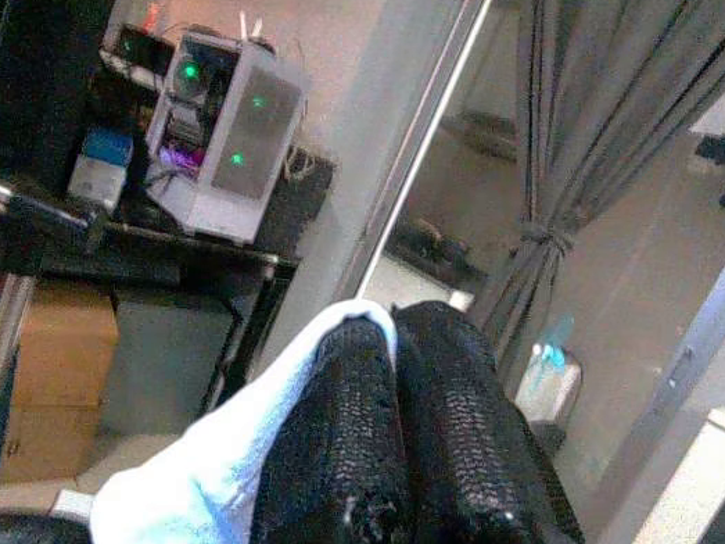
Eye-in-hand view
Input: Please compare point <356, 310> and point <381, 410> and say which is nearer to the camera.
Output: point <381, 410>
Input: What's the camera's distance to point <589, 67> in mm? Roughly is fine. Spell it out.
Output: one thousand two hundred fifty-one millimetres
Input: Say whether point <668, 133> is located less than 600 millimetres from the camera that shot this. True or false?
Output: false
Input: Which one is more in the foreground, point <574, 231> or point <677, 494>?
Output: point <677, 494>
Input: Calculate the distance from point <668, 133> to point <574, 231>. In mm, please. Roughly is fine. Spell it out.
Output: two hundred fifty-seven millimetres
Input: Distance from point <381, 410> to point <356, 310> in mm? Roughly is fine. Spell it out.
Output: twenty-nine millimetres
Input: How far are point <589, 67> and point <677, 494> from each other in mm? Roughly is fine. Spell it out.
Output: eight hundred eighty-three millimetres
Input: How far away from the viewer does point <469, 337> sit in mm? Roughly is fine. Spell it out.
Output: eighty-seven millimetres
